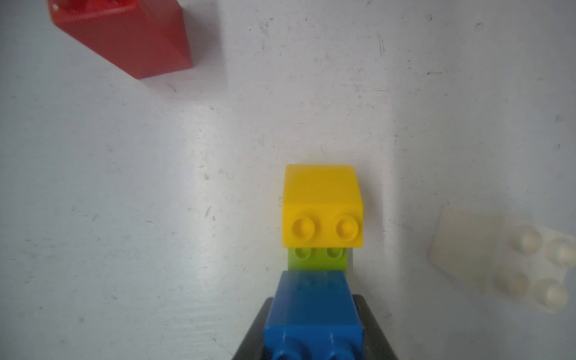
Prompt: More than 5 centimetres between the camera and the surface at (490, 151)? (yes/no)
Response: yes

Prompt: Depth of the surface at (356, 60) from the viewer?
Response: Estimated at 11.2 centimetres.

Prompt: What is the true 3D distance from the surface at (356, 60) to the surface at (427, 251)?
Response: ~10.6 centimetres

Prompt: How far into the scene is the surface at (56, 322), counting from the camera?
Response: It's about 11.1 centimetres away.

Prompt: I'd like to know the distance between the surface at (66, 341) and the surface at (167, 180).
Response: Best guess: 9.7 centimetres.

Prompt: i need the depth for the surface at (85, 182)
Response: That's 11.1 centimetres.

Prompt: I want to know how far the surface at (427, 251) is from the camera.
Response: 11.3 centimetres, roughly.

